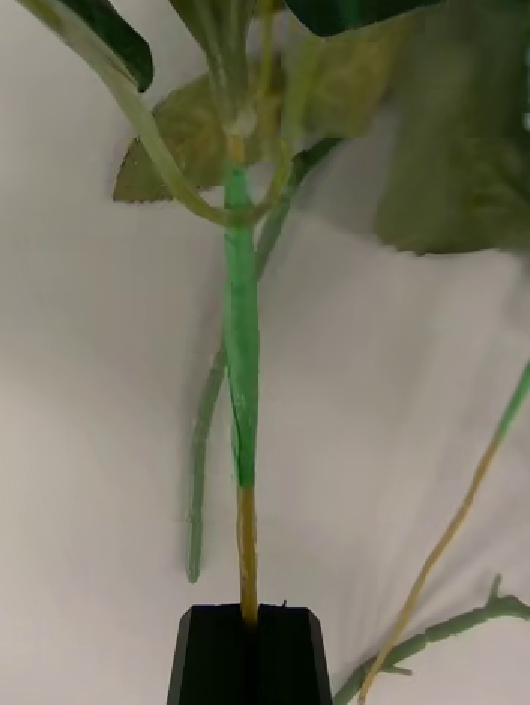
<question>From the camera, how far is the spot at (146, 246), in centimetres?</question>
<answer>19.6</answer>
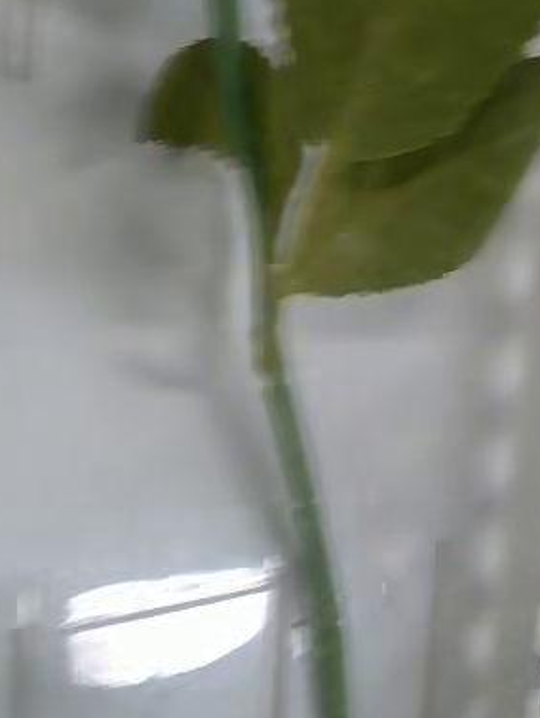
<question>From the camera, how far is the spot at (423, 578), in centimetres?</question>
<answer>20.1</answer>
